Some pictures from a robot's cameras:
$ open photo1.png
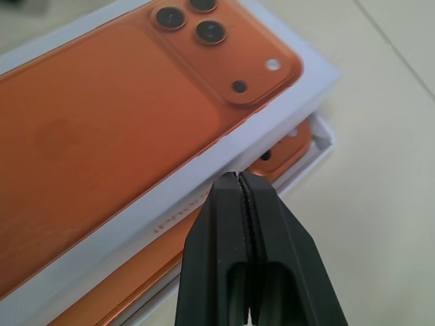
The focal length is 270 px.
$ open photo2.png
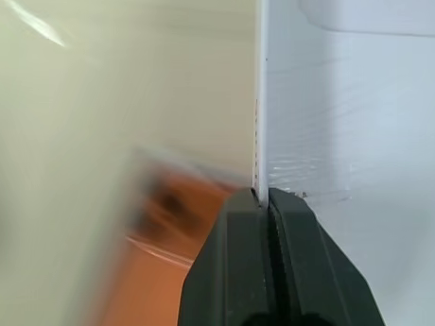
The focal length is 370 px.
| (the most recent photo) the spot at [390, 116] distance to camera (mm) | 119 |
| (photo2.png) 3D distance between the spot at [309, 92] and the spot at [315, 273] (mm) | 74 |
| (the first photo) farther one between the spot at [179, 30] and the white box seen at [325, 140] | white box seen at [325, 140] |
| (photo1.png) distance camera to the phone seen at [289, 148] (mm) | 140 |
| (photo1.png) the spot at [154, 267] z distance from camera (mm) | 111 |
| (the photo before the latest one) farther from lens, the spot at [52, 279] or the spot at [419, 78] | spot at [419, 78] |
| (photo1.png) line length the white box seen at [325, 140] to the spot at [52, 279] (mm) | 155 |
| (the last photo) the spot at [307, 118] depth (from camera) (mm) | 120 |
